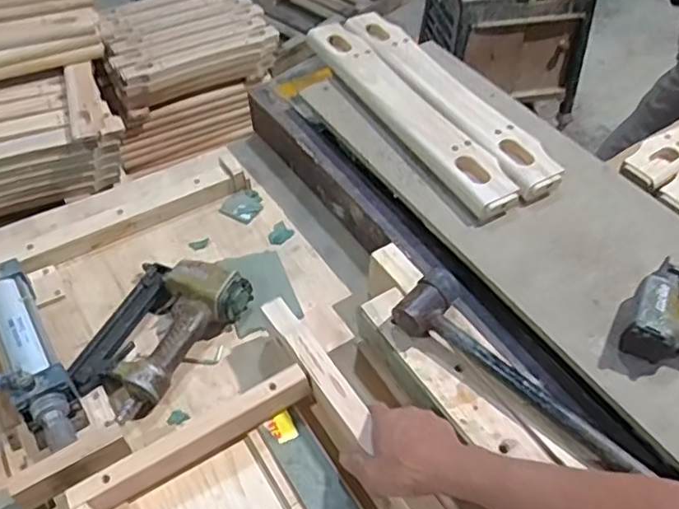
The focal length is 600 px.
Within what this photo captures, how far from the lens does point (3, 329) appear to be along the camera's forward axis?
72.5 cm

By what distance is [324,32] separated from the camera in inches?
41.82

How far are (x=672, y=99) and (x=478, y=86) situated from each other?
1.005m

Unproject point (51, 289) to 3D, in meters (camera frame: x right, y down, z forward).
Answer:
(-0.408, 0.049, 0.847)

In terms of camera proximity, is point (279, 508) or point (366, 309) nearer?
point (279, 508)

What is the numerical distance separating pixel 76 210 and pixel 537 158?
27.77 inches

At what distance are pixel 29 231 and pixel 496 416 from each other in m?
0.749

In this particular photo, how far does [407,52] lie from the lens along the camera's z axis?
3.365 ft

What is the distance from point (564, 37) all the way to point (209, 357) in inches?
83.05

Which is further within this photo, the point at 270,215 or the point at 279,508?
the point at 270,215

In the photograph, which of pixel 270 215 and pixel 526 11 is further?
pixel 526 11

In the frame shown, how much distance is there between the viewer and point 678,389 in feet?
1.990

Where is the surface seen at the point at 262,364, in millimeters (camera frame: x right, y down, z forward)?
(-100, 143, 777)

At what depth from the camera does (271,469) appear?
0.667 metres

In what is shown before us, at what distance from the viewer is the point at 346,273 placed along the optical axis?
35.45 inches

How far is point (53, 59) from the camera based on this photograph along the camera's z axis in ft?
5.058

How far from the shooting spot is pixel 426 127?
0.873 metres

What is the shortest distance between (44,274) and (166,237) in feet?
0.596

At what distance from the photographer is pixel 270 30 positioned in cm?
203.0

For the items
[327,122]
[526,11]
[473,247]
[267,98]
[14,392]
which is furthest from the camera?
[526,11]

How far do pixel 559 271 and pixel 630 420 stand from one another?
0.189 m

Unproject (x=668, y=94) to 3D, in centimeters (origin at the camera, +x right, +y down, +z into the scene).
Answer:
(92.7, -45.1, 169.8)

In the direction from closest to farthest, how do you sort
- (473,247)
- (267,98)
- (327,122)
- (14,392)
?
(14,392) → (473,247) → (327,122) → (267,98)
